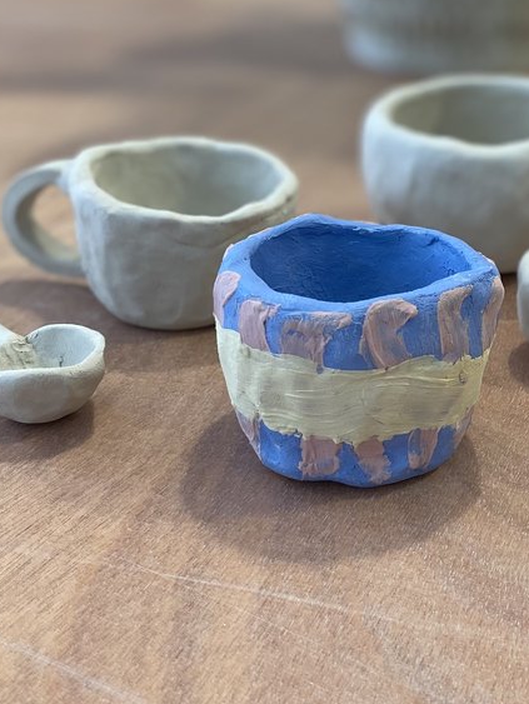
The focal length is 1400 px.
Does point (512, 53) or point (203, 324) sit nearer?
point (203, 324)

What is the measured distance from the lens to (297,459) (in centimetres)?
43

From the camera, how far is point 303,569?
400 mm

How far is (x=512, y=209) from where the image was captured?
20.9 inches

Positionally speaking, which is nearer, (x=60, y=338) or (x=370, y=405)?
(x=370, y=405)

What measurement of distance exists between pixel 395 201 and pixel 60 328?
0.14 metres

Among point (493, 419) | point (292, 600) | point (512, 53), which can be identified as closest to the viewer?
point (292, 600)

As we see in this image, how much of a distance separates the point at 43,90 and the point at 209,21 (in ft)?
0.65

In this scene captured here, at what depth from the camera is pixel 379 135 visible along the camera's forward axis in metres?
0.54

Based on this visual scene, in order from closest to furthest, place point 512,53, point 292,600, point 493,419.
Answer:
point 292,600 → point 493,419 → point 512,53

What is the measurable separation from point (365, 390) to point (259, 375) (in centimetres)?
3

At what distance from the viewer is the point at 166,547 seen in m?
0.41

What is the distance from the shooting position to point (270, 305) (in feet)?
1.31

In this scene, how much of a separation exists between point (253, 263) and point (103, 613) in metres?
0.12

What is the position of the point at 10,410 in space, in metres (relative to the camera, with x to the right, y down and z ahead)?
(-0.08, 0.02, 0.46)

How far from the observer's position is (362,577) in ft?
1.30

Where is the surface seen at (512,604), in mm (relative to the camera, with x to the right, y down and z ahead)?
(68, 69, 386)

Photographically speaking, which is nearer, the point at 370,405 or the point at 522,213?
the point at 370,405

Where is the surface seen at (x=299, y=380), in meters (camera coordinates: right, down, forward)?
(0.01, 0.01, 0.40)

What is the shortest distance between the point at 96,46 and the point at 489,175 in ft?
1.51

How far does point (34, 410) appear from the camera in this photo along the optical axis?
46 centimetres

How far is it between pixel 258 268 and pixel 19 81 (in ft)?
1.46

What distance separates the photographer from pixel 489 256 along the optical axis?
549 mm
